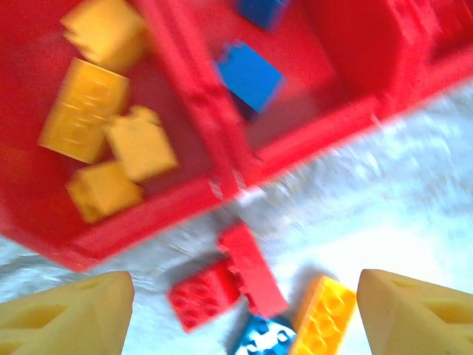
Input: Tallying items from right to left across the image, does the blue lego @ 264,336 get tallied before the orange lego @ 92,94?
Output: Yes
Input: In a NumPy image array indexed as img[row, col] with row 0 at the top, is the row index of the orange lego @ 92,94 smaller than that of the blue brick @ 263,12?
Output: No
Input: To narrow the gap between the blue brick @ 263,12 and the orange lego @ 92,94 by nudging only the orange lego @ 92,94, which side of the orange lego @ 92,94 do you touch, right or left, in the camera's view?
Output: Left
